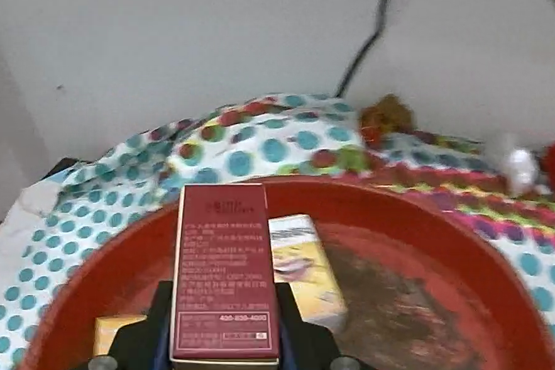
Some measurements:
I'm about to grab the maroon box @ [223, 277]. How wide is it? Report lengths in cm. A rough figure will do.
3
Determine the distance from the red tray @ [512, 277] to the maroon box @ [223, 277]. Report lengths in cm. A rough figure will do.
23
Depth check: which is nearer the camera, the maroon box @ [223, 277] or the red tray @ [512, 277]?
maroon box
